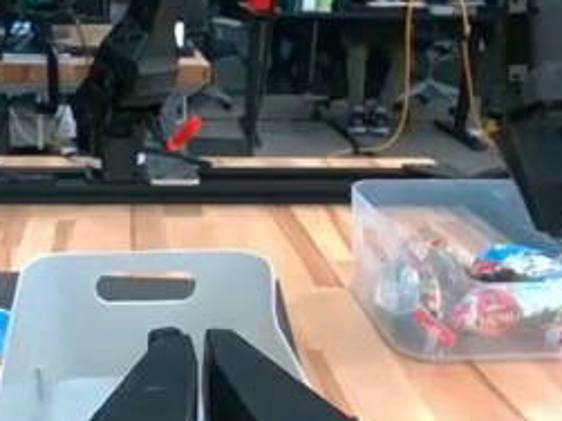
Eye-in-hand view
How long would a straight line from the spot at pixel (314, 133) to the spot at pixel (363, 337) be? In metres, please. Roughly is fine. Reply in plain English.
About 3.6m apart.

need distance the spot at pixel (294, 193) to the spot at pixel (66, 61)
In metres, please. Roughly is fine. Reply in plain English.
That's roughly 1.0m.

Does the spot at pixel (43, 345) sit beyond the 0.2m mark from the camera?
yep

